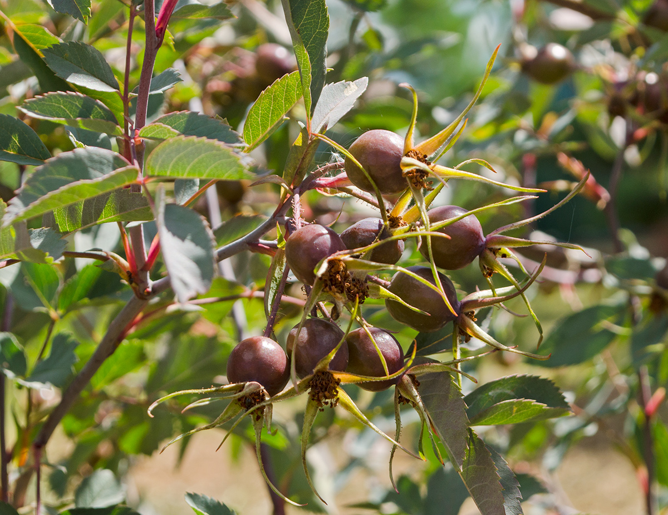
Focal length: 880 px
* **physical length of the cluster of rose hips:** 0.08 m
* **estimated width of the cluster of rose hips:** 0.05 m
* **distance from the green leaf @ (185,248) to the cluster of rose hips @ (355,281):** 0.03 m
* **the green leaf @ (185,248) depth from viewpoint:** 0.14 m
